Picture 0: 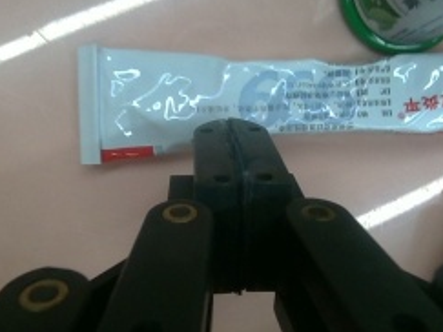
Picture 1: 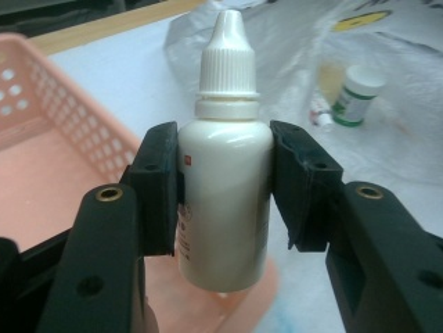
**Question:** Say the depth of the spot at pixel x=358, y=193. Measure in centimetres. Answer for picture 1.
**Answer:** roughly 8 centimeters

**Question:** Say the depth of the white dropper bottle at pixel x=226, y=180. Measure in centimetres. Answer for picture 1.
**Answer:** roughly 10 centimeters

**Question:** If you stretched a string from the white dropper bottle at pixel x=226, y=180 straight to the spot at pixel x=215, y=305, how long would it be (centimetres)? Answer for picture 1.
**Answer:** roughly 13 centimeters

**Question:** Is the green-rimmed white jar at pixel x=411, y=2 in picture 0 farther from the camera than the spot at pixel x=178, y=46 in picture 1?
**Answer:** no

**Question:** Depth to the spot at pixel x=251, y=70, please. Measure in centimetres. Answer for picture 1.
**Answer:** roughly 10 centimeters

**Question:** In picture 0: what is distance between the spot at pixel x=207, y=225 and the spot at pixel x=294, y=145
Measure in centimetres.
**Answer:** roughly 6 centimeters

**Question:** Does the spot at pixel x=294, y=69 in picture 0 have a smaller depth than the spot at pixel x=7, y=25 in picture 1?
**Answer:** yes

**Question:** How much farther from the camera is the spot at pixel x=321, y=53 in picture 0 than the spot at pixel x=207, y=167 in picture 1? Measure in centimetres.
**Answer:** 3 centimeters

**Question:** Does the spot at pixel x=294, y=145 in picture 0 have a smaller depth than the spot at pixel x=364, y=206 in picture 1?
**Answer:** no

